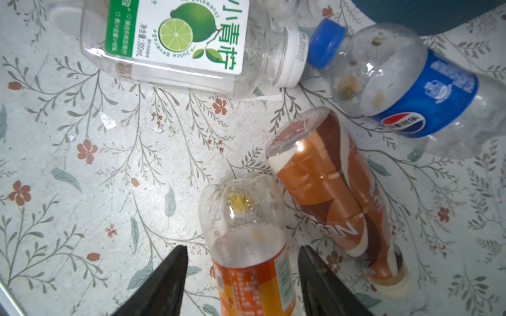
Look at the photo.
How would you describe where the brown bottle seen at column 328, row 197 is, relative to the fingers, on all three gripper axes (centimetres)?
right 5.5cm, then up 1.4cm, then forward 2.7cm
With respect to the gripper, is the blue-label bottle seen at column 411, row 90 located on the left or on the right?
right
Tool tip moves 20cm along its heading. Still short of the blue-label bottle seen at column 411, row 90 afterwards? (Y/N)
N
Based on the wrist camera, what up or down move of the end effector aligns it with the blue-label bottle seen at column 411, row 90 (centimetres)?
up 6.9cm
